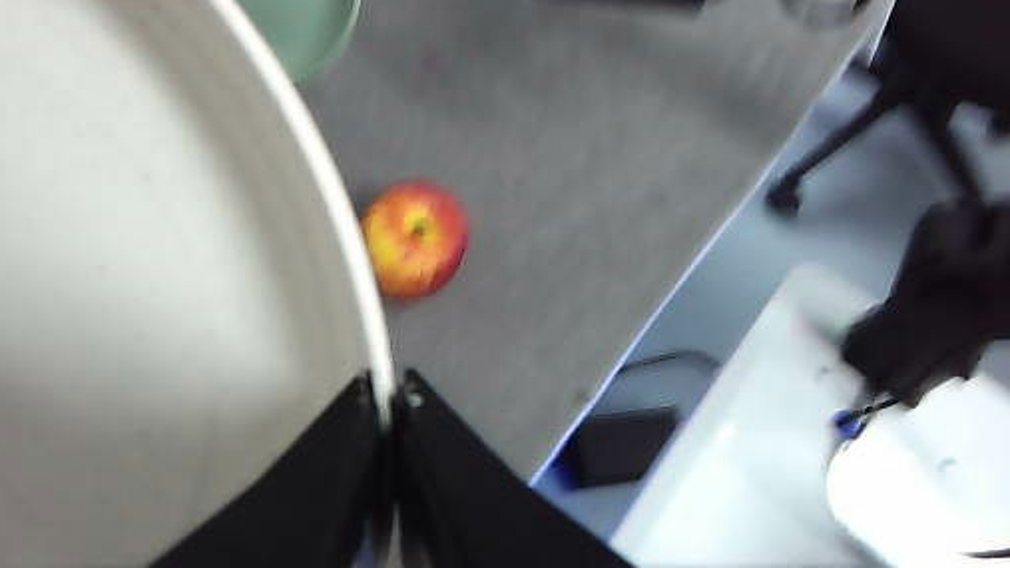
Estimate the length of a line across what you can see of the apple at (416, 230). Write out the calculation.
True size ≈ 7.6 cm
Opposite edges: (402, 181), (434, 291)
Size in the image = √((434 - 402)² + (291 - 181)²) = 115 px
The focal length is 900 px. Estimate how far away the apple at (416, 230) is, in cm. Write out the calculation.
Distance = focal length · true size / size in the image = 900 · 7.6 / 115 = 59.5 cm
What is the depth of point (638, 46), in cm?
75.9
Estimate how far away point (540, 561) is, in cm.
8.0
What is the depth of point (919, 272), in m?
0.54
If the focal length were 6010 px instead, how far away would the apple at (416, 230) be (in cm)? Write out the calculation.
Distance = focal length · true size / size in the image = 6010 · 7.6 / 115 = 397.2 cm
